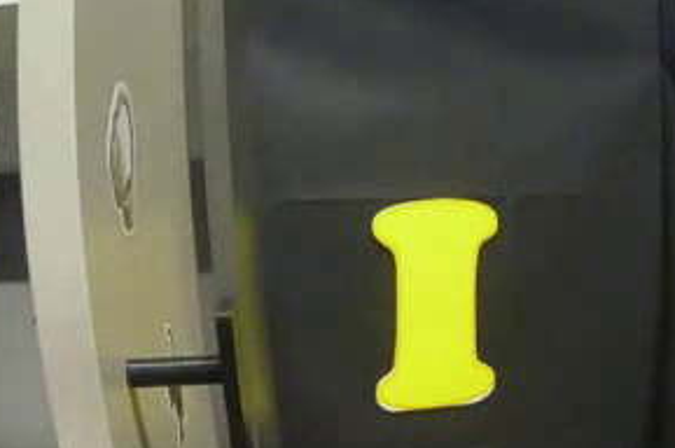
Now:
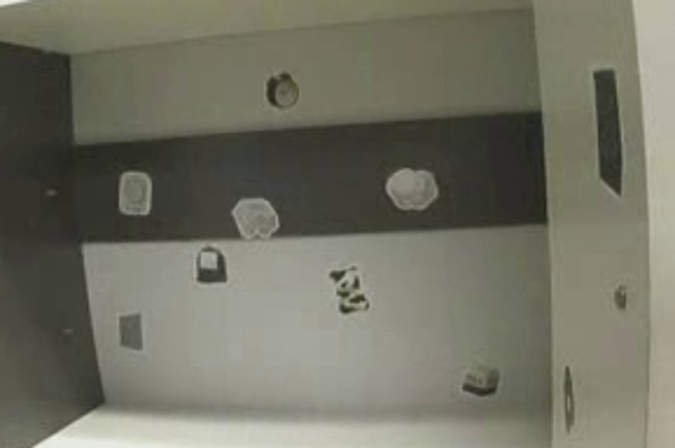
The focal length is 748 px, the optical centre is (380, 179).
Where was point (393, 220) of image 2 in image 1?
hidden
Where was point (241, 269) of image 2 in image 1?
out of view
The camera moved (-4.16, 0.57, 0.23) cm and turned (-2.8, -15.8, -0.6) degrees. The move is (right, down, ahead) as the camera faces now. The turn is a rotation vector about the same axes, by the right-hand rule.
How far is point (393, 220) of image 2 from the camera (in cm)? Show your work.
Same point in image 1: hidden, so can't triangulate
Depth by eye ≈ 30.0 cm
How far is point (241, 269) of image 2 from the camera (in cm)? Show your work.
Same point in image 1: out of view, so can't triangulate
Depth by eye ≈ 31.0 cm
